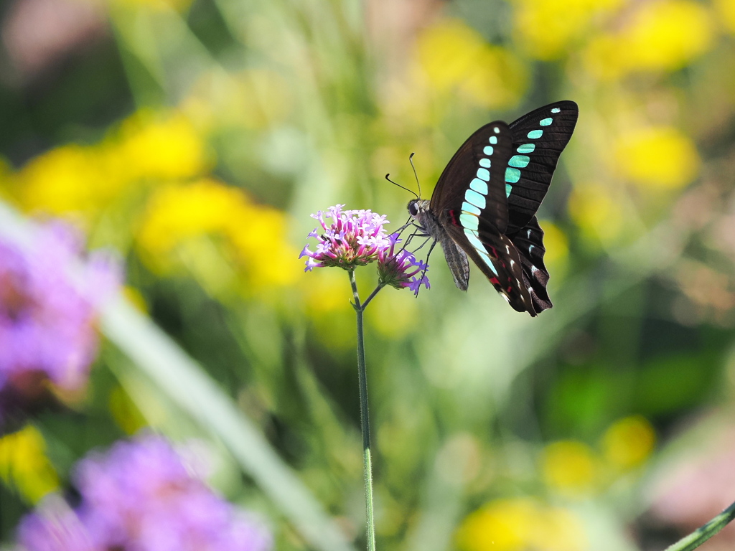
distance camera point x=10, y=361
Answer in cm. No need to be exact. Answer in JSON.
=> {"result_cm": 27}
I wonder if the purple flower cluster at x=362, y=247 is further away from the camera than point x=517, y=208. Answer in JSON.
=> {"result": false}
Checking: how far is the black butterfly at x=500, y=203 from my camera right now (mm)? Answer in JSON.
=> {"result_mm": 222}
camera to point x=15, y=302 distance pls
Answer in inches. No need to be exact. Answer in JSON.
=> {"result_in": 11}
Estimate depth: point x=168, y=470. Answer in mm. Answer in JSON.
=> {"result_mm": 262}
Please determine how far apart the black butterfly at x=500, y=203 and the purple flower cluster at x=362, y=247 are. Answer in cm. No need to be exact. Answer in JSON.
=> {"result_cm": 4}
